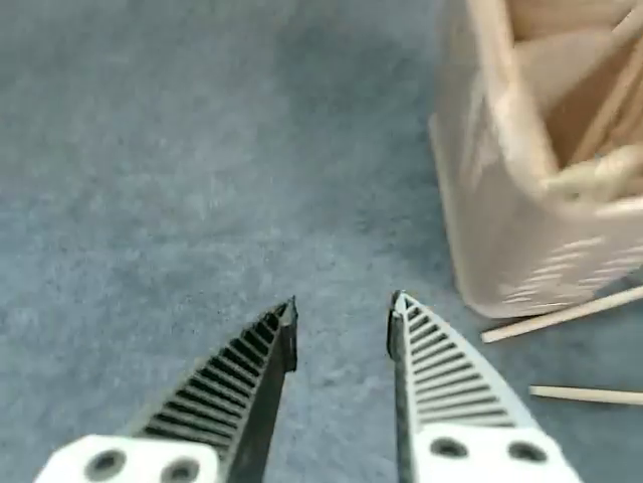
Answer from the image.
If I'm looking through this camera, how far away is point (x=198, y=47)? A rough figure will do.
0.37 m
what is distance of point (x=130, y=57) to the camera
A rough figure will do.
0.38 m
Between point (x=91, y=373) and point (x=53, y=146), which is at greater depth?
point (x=53, y=146)
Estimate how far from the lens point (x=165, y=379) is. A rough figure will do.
0.28 m
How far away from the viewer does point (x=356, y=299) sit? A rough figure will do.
0.27 m
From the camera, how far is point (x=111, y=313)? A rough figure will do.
0.30 m
